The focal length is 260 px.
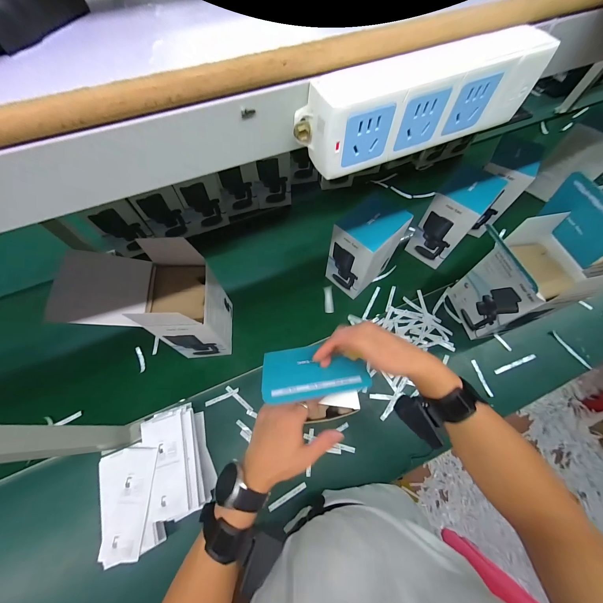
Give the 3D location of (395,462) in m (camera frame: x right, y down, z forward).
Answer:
(0.239, 0.411, 0.654)

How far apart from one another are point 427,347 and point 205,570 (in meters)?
0.621

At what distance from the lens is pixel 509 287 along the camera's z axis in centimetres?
54.8

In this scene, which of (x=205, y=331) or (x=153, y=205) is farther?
(x=153, y=205)

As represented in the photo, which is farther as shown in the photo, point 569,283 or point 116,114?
point 569,283

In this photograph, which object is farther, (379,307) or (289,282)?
(289,282)

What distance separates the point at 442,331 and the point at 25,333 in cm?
109.7

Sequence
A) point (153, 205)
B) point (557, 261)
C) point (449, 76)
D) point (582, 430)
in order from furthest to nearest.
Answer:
point (582, 430) → point (153, 205) → point (557, 261) → point (449, 76)

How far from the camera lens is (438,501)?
3.644 feet

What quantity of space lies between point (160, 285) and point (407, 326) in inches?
24.24

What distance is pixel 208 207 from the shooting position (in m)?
0.785

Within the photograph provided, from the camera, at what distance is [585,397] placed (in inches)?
48.28

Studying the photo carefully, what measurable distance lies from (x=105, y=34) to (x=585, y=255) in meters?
0.763

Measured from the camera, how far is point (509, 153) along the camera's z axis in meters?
0.685

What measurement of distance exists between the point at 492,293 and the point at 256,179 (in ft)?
2.363

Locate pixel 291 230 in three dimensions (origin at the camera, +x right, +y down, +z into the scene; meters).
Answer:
(-0.034, -0.246, 0.892)

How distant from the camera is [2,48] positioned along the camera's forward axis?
0.131 metres

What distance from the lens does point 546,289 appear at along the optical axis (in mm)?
485

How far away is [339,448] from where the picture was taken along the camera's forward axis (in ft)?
1.935

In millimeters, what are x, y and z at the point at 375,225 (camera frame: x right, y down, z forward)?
(169, -173, 584)

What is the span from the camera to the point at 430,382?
31.0 cm

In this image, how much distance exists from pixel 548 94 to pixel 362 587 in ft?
6.057

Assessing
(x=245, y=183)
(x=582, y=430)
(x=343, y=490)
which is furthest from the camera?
(x=582, y=430)
